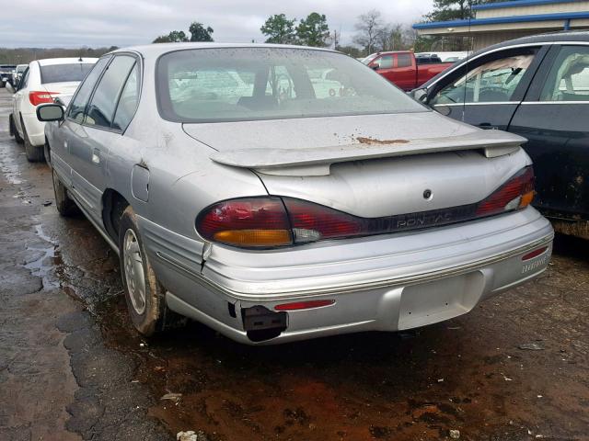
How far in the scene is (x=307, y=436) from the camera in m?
2.31

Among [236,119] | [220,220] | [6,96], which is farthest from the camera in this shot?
[6,96]

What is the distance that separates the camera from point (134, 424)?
2389 millimetres

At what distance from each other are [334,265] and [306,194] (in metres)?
0.29

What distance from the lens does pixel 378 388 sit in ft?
8.75

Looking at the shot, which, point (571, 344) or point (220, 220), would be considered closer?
point (220, 220)

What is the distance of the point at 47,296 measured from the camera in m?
3.79

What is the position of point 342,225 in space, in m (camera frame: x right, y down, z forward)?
(0.19, 0.02, 2.23)

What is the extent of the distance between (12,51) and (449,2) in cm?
5407

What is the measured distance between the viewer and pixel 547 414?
2.45 metres

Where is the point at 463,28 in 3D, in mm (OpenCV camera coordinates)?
(5550, -6336, 18859)

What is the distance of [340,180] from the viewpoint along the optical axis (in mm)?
2248

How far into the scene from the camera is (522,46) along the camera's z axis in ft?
14.4

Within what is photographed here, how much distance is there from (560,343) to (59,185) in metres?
4.52

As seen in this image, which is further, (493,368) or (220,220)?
(493,368)

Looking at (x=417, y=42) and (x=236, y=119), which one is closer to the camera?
(x=236, y=119)

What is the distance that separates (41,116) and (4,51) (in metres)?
75.6

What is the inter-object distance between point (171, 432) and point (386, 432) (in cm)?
88

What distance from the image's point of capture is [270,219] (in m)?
2.14

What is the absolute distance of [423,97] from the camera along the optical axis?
16.5ft

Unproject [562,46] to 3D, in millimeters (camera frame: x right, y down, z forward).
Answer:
(1939, -1261, 4148)

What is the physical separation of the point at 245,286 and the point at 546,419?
1.42m

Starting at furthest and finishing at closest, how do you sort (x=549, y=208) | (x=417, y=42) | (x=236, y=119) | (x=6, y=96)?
1. (x=417, y=42)
2. (x=6, y=96)
3. (x=549, y=208)
4. (x=236, y=119)
